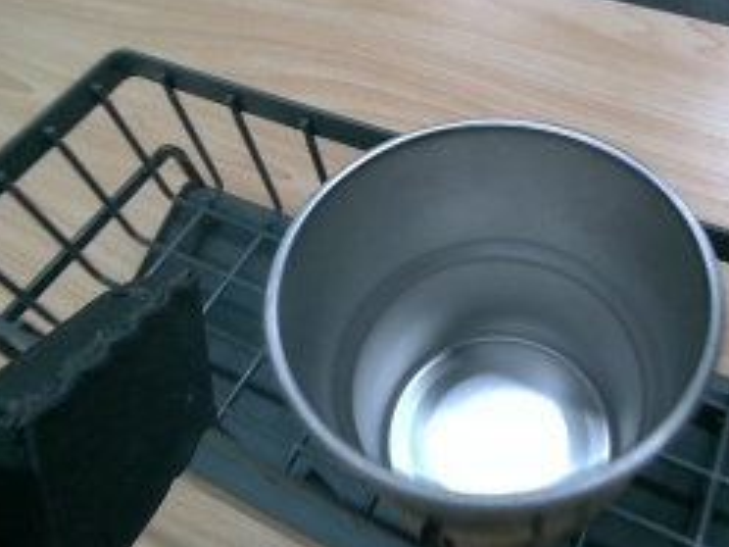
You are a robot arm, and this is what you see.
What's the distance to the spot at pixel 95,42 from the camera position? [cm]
40.3 centimeters

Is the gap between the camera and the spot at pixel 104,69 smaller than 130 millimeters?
no

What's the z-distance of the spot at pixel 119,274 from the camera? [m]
0.298 meters

